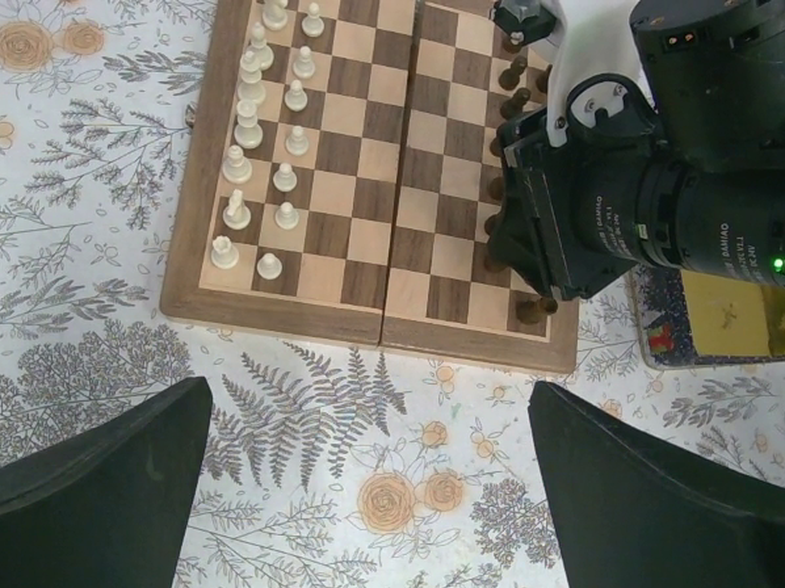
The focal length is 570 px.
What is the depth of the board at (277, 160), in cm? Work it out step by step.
Real size ≈ 14.2 cm
Endpoints: (190, 151), (397, 173)
Size in the image = sqrt((397 - 190)^2 + (173 - 151)^2) = 208 px
Depth = focal length * real size / size in the image = 570 * 14.2 / 208 = 38.9 cm
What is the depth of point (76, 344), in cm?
36.6
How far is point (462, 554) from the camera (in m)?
0.387
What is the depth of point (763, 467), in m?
0.443
